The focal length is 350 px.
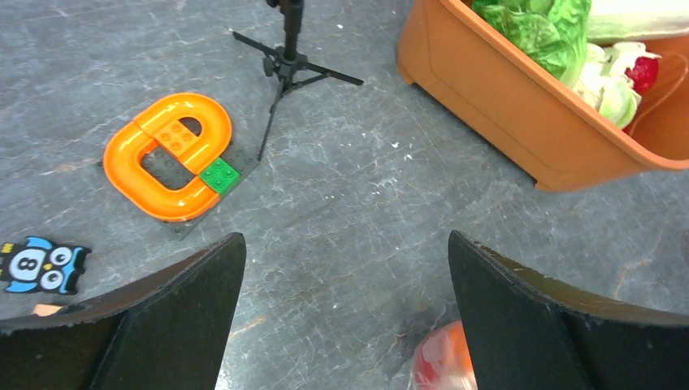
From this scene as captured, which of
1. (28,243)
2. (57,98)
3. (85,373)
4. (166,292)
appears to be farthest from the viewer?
(57,98)

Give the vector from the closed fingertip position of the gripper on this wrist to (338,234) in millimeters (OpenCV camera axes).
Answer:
(-12, 28, 281)

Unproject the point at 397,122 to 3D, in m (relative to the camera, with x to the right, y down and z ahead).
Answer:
(0.067, -0.104, 0.495)

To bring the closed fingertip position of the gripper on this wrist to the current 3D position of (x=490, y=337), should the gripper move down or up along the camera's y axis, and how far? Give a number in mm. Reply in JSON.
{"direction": "down", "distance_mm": 24}

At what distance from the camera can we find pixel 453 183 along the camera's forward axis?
48.8 centimetres

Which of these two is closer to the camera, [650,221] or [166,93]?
[166,93]

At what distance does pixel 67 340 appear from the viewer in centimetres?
5.6

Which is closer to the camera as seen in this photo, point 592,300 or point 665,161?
point 592,300

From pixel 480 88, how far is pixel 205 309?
408 mm

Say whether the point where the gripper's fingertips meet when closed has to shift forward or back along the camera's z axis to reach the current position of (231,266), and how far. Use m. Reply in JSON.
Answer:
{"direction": "back", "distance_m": 0.018}

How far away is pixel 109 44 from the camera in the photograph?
434 mm

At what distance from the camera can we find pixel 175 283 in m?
0.092

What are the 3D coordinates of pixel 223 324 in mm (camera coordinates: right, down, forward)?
(-44, 45, 122)

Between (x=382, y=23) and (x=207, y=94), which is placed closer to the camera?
(x=207, y=94)

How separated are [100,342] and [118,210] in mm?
382

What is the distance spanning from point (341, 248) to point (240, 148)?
173mm

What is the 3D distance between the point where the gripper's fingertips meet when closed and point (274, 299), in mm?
274

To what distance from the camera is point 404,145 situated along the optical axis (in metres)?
0.487

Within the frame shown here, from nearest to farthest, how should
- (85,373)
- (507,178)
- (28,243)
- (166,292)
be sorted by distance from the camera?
(85,373), (166,292), (28,243), (507,178)

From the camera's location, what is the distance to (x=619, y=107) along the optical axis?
1.323ft

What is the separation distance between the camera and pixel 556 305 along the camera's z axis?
74mm

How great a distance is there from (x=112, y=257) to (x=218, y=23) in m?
0.327

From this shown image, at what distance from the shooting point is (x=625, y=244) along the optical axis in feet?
1.724

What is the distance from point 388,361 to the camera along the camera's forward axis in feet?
1.314

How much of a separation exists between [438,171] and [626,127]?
292 millimetres

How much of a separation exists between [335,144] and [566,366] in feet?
1.357

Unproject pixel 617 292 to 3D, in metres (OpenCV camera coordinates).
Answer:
(0.383, 0.139, 0.497)
